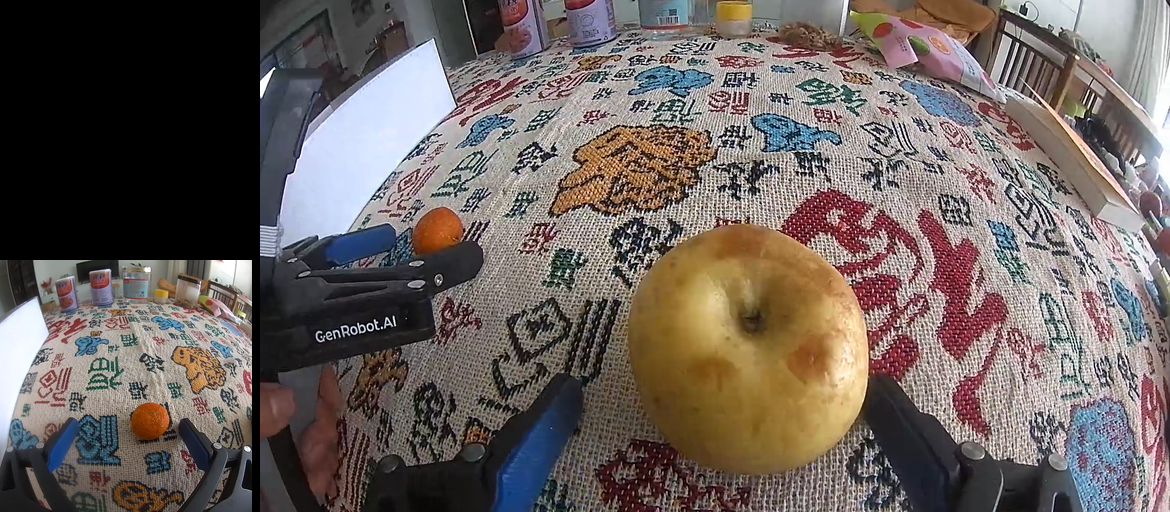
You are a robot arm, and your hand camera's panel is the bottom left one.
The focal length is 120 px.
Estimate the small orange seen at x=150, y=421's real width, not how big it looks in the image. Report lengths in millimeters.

The small orange seen at x=150, y=421: about 32 mm.

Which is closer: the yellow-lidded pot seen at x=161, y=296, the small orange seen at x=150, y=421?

The small orange, by the look of it.

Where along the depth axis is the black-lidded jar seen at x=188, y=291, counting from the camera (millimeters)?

Its depth is about 285 mm.

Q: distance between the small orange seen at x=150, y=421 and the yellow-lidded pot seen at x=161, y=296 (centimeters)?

Best guess: 39.4 cm.

